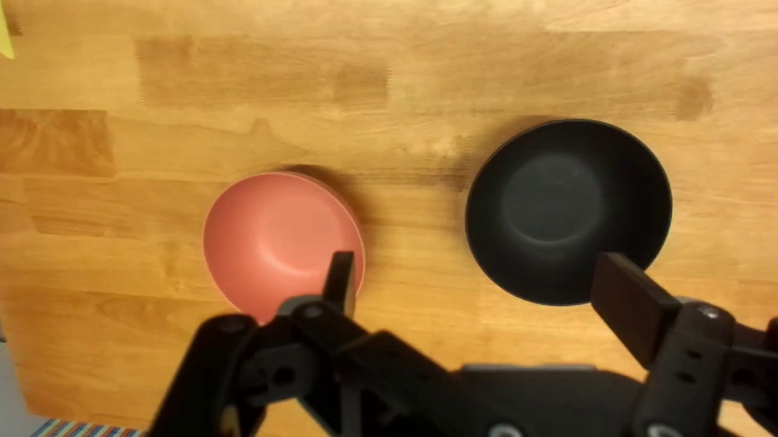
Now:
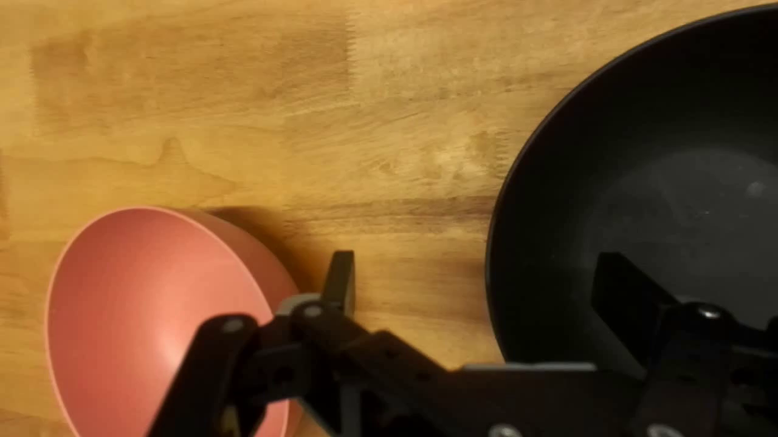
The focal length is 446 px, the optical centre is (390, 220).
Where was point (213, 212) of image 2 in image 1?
[292, 168]
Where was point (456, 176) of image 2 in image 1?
[443, 157]
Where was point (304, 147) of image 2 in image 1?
[355, 133]
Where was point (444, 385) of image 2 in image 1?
on the gripper
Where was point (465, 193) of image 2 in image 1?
[447, 166]
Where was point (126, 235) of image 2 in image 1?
[252, 184]
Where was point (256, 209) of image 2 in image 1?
[321, 167]
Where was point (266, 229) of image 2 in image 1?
[328, 179]
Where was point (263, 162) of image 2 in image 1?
[327, 140]
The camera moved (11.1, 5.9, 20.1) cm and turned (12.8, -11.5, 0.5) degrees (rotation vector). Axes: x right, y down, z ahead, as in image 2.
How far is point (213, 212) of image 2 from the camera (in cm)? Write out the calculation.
Same point in image 1: (292, 168)
Lens distortion: small
With the camera's turn undone = (292, 168) rotated by (-12.8, 11.5, -0.5) degrees = (383, 269)
Disparity in x = 383 - 213 = 170 px
Pixels from centre = 383 - 390 = -7 px
Depth = (focal length * move right - pixels from centre * move ahead) / disparity = (446 * 11.1 - (-7) * 20.1) / 170 = (4950.6 - (-140.7)) / 170 = 5091.3 / 170 = 29.9 cm
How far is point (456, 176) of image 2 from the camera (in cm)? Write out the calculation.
Same point in image 1: (443, 157)
Lens distortion: small
With the camera's turn undone = (443, 157) rotated by (-12.8, 11.5, -0.5) degrees = (537, 256)
Disparity in x = 537 - 456 = 81 px
Pixels from centre = 537 - 390 = 147 px
Depth = (focal length * move right - pixels from centre * move ahead) / disparity = (446 * 11.1 - 147 * 20.1) / 81 = (4950.6 - 2954.7) / 81 = 1995.9 / 81 = 24.6 cm
